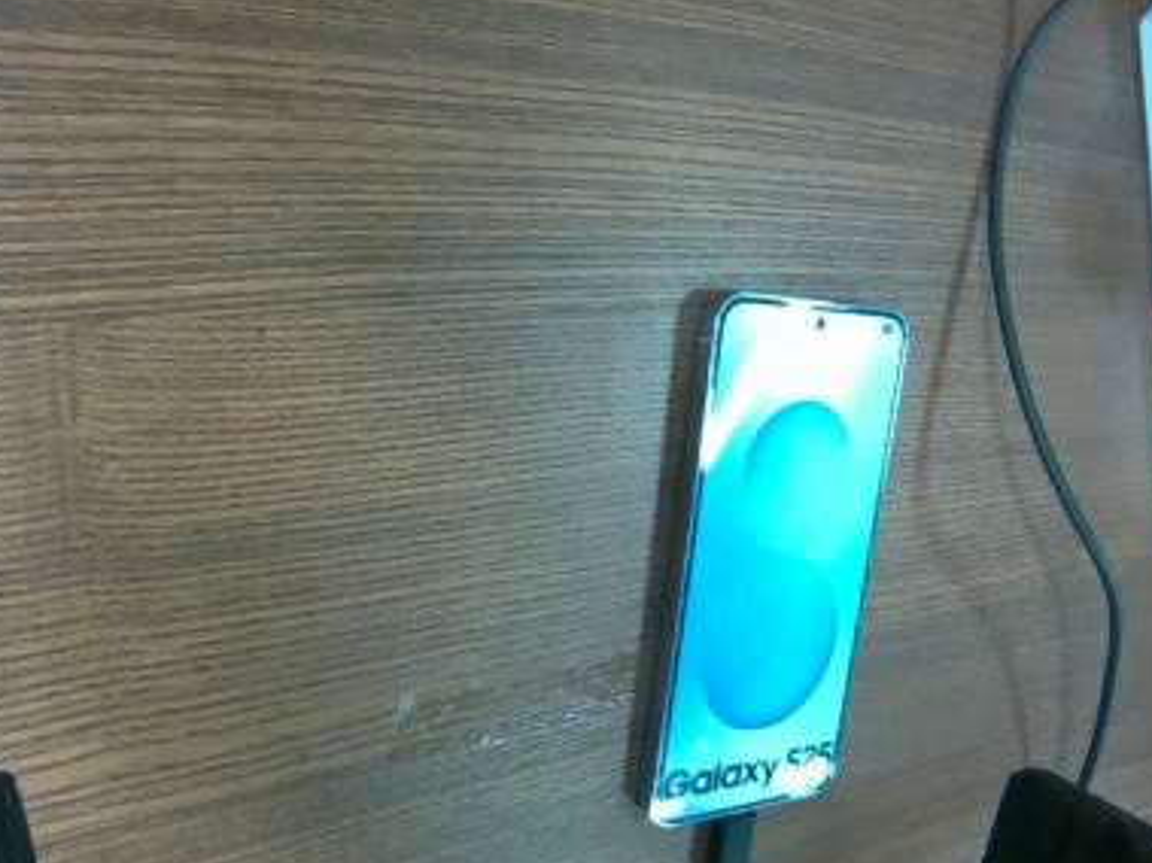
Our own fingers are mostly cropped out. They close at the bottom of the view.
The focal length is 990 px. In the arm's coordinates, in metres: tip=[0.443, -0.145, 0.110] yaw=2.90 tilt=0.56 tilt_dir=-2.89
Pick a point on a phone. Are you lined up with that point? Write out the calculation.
Phone: at (794, 423)
Going straight down, the gripper lands at: (217, 533)
Error right in the picture ~ 0.150 m
Error up in the picture ~ 0.014 m
Picture right, in the arm's axes = (cos(yaw), sin(yaw)) = (cos(2.90), sin(2.90)) = (-0.971, 0.239)
Picture up, in the arm's axes = (-sin(yaw), cos(yaw)) = (-0.239, -0.971)
Move = error right * picture right + error up * picture up = 0.150 * (-0.971, 0.239) + 0.014 * (-0.239, -0.971) = (-0.149, 0.022) m
Goal = tip + move = (0.443, -0.145) + (-0.149, 0.022) = (0.294, -0.123) m
Distance to move = sqrt((-0.149)**2 + 0.022**2) = 0.151 m
Lined up (within 0.02 m)? 0.151 >= 0.02, so no
